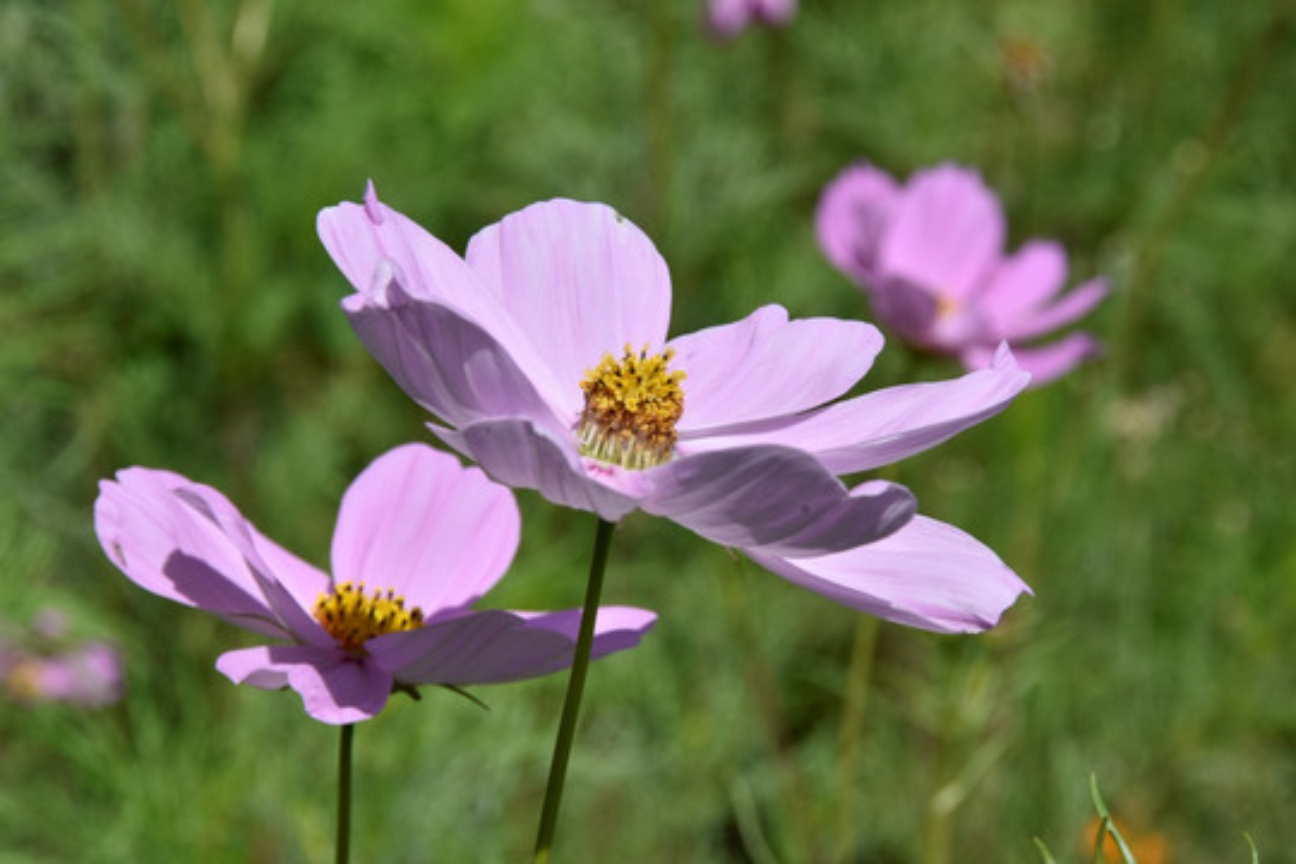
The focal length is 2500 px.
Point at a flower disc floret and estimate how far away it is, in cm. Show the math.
Location: (632, 409)
Endpoints: (615, 464), (646, 346)
Apparent span = √((646 - 615)² + (464 - 346)²) = 122 px
Actual span ≈ 1.2 cm
Distance = focal length · actual span / apparent span = 2500 · 1.2 / 122 = 24.6 cm
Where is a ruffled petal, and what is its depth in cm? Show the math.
Location: (889, 418)
Endpoints: (692, 447), (1028, 382)
Apparent span = √((1028 - 692)² + (447 - 382)²) = 342 px
Actual span ≈ 3.2 cm
Distance = focal length · actual span / apparent span = 2500 · 3.2 / 342 = 23.4 cm
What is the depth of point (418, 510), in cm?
26.1
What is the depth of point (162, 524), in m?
0.231
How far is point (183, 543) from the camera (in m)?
0.232
